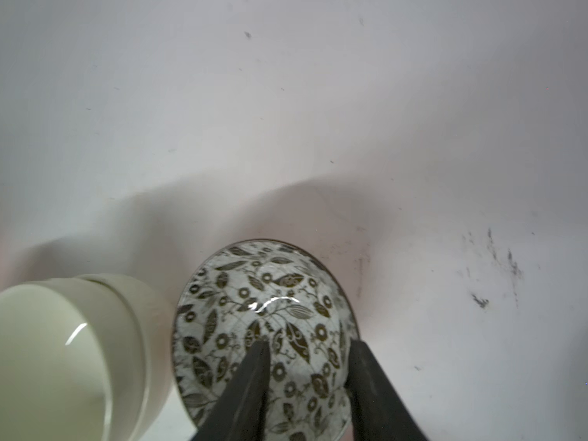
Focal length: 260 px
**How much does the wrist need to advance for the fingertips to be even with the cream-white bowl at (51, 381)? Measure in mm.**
45 mm.

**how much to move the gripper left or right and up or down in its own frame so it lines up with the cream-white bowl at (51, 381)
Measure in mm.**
173 mm to the left, then 91 mm down.

